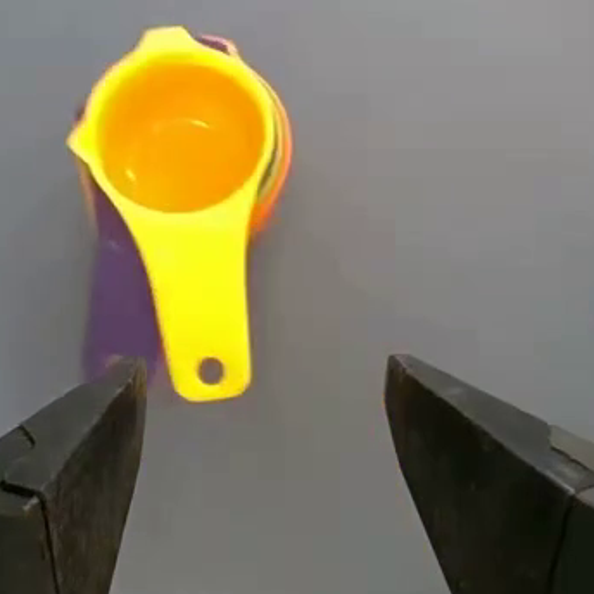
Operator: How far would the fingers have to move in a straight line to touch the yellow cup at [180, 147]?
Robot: ~6.0in.
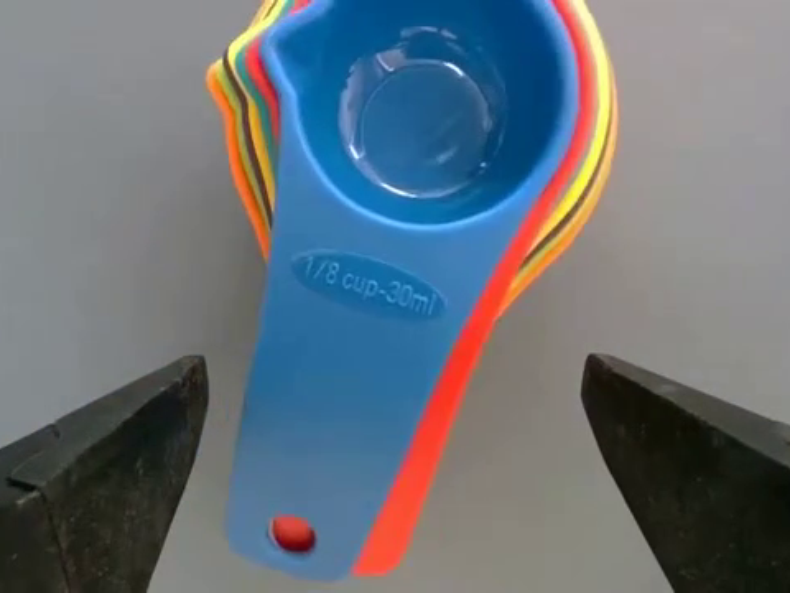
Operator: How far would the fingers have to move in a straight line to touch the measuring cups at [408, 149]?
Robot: ~2.0in.
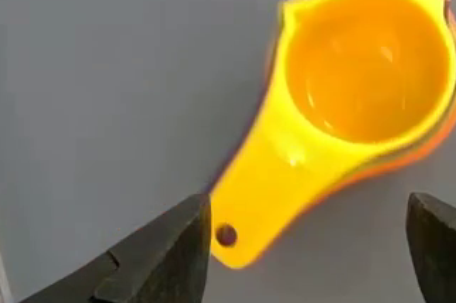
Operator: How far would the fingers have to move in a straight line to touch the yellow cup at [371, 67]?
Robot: ~4.4in.
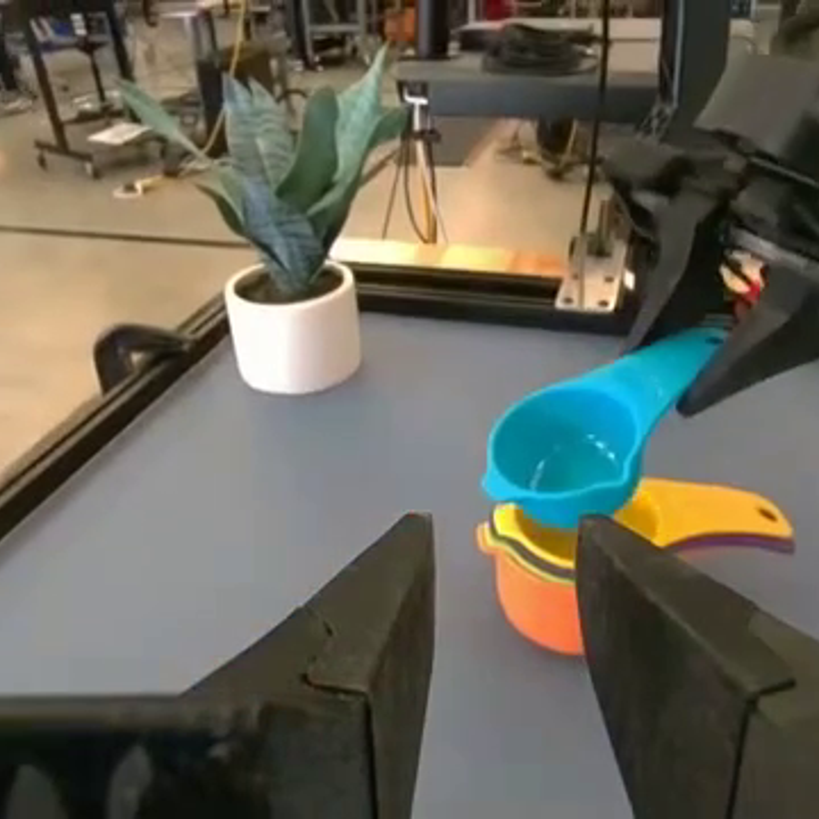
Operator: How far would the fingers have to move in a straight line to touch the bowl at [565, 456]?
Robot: ~8.7in.
